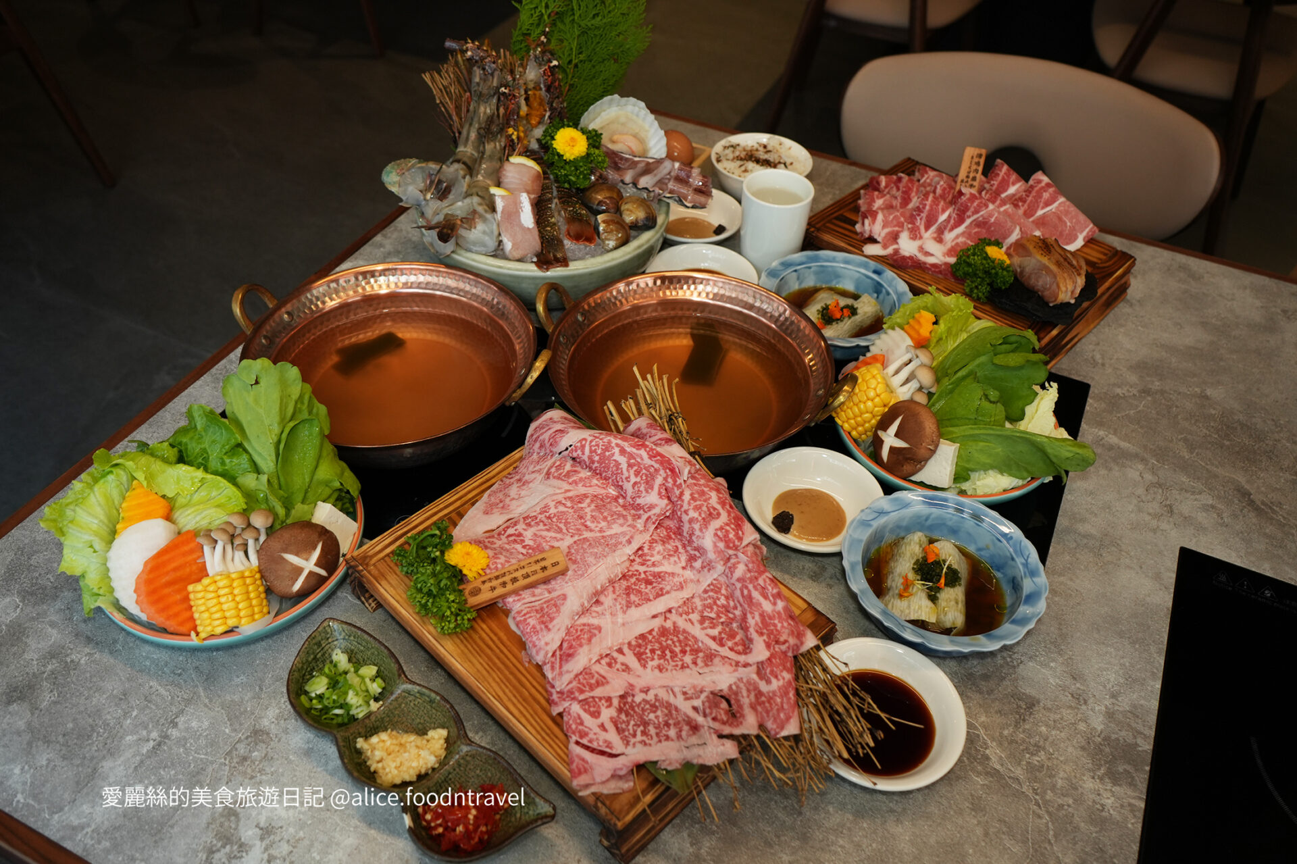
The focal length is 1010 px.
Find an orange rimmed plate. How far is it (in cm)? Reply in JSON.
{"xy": [259, 633], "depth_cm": 71.0}
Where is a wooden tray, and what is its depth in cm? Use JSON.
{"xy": [521, 679], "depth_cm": 67.4}
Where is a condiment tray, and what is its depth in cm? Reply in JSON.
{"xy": [413, 719], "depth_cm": 65.9}
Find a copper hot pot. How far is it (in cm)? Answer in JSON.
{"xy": [406, 327], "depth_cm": 90.0}
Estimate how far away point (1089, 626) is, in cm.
76.9
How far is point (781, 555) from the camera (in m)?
0.80
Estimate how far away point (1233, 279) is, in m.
1.09
